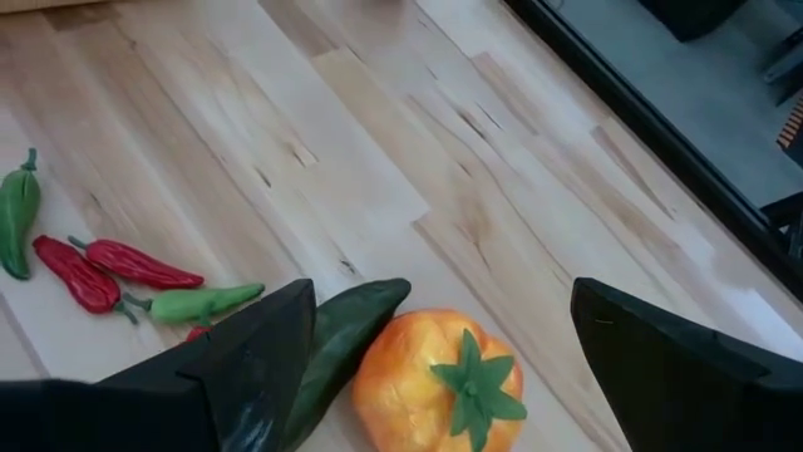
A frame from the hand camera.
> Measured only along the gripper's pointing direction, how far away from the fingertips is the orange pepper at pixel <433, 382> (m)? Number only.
0.043
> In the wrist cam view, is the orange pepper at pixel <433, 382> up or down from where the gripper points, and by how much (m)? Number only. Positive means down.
+0.066
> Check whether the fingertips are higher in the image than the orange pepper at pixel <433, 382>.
yes
